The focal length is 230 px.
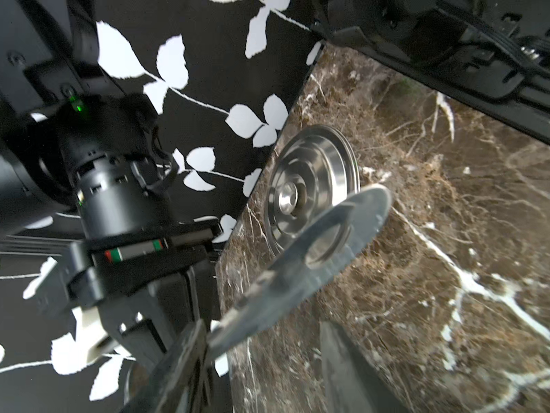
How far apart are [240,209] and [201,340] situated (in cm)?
71.2

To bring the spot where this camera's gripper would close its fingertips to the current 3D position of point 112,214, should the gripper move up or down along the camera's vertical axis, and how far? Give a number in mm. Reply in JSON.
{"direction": "up", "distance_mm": 43}

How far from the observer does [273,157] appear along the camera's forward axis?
1.854ft

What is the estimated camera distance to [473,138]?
232 millimetres

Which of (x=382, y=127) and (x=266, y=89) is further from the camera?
(x=266, y=89)

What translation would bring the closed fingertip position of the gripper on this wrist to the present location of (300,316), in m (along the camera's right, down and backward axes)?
(0.049, 0.129, -0.312)

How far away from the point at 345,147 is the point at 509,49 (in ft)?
0.61

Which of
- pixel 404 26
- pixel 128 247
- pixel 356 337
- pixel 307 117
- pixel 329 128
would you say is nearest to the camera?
pixel 128 247

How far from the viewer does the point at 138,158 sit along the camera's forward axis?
0.529 feet

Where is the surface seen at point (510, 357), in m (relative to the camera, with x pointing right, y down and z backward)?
(0.184, 0.110, -0.196)

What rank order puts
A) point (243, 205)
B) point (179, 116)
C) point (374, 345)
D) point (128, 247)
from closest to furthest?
point (128, 247) < point (374, 345) < point (179, 116) < point (243, 205)

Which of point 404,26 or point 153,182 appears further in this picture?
point 404,26

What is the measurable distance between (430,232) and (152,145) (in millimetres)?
281

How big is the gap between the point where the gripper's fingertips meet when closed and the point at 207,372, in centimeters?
2.4

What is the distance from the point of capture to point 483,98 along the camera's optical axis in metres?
0.23

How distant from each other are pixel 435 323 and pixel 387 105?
24.5 centimetres

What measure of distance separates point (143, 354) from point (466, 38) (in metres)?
0.36

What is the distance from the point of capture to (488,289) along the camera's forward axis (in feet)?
0.69

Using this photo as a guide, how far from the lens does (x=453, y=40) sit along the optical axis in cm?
23.8

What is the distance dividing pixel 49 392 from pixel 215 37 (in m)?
0.77

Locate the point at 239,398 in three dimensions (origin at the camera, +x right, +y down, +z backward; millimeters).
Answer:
(-87, 425, -556)

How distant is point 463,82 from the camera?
0.24 metres

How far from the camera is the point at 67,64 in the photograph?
11.2 centimetres

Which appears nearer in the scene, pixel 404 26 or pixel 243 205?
pixel 404 26

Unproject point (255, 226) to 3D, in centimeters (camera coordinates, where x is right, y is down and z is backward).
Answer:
(-5.1, 4.8, -59.7)

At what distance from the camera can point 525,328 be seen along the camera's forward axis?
191mm

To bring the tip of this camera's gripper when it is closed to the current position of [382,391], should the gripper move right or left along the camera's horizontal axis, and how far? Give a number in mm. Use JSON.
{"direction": "right", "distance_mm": 34}
